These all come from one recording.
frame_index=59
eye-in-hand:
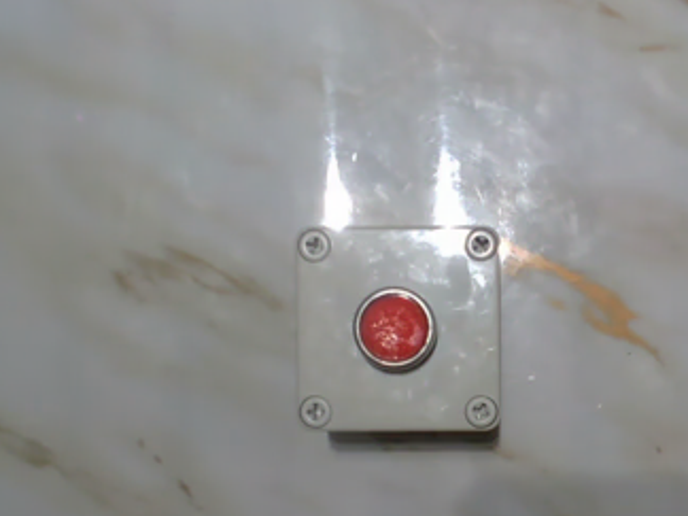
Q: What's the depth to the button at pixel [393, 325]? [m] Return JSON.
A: {"estimate_m": 0.336}
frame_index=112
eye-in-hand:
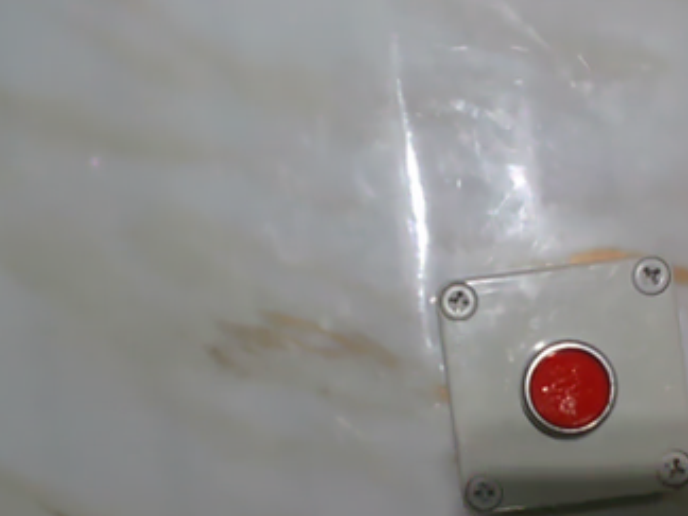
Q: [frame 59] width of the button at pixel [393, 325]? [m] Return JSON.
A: {"estimate_m": 0.027}
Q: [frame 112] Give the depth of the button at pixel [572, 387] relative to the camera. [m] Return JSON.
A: {"estimate_m": 0.289}
